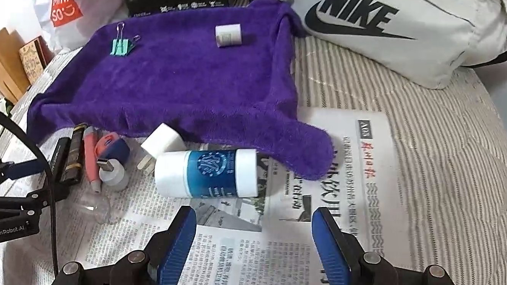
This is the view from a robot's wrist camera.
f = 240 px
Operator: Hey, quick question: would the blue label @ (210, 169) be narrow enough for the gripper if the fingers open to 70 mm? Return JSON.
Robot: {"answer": true}
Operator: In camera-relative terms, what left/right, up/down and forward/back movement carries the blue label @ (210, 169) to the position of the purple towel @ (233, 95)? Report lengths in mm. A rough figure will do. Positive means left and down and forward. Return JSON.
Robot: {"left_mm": -9, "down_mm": -70, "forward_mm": 79}
